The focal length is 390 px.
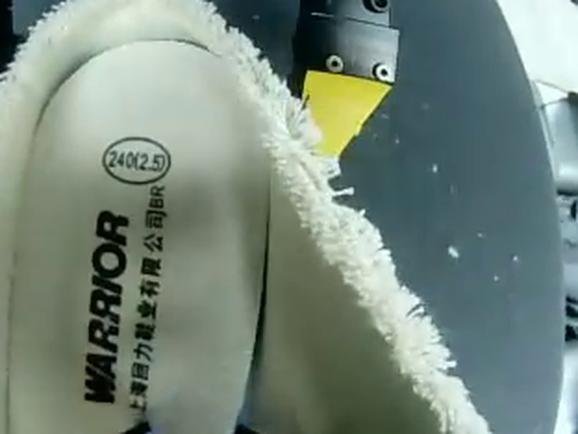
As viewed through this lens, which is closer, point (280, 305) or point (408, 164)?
point (280, 305)

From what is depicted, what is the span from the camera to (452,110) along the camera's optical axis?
14.0 cm

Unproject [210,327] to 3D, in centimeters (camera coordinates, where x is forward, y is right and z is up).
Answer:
(9.1, -1.9, -2.7)

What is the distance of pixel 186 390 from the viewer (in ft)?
0.29

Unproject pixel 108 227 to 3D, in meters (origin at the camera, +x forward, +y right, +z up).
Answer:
(0.088, -0.043, -0.002)

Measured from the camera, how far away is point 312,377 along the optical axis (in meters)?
0.08

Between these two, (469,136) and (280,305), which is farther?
(469,136)

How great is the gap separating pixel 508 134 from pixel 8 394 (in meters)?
0.20

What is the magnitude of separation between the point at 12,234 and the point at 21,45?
0.159 feet

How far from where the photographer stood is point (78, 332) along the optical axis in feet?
0.28

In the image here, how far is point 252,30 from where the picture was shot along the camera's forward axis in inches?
5.10

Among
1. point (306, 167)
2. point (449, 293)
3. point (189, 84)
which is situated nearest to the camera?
point (306, 167)

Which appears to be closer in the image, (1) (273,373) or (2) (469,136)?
(1) (273,373)

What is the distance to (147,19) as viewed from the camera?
0.275 ft

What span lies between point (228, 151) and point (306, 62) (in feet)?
0.09

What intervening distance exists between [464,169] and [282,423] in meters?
0.11

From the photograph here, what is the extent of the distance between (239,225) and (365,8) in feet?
0.20

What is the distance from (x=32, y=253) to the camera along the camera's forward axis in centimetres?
8.5

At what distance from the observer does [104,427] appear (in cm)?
8.5

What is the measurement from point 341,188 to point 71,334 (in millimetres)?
91

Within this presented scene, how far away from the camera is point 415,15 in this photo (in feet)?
0.48

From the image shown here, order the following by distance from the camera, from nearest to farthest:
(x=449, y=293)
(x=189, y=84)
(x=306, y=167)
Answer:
(x=306, y=167) → (x=189, y=84) → (x=449, y=293)

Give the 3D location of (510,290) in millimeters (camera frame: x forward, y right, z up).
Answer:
(135, 88, -23)
